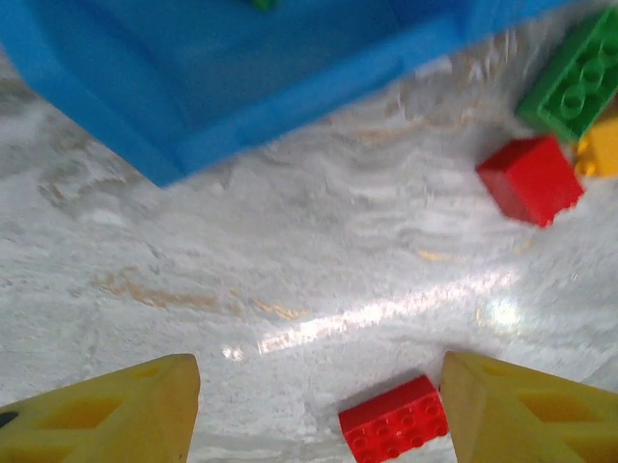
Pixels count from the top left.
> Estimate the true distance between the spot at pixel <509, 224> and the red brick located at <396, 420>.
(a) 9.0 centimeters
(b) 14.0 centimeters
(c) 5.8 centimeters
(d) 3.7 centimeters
(b) 14.0 centimeters
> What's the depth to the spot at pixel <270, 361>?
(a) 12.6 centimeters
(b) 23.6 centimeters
(b) 23.6 centimeters
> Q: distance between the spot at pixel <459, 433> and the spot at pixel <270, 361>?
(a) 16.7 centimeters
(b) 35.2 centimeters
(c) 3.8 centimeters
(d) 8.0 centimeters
(a) 16.7 centimeters
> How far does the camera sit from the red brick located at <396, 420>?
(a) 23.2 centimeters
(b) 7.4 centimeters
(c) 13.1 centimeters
(a) 23.2 centimeters
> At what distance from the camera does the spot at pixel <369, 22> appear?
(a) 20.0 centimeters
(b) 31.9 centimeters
(a) 20.0 centimeters
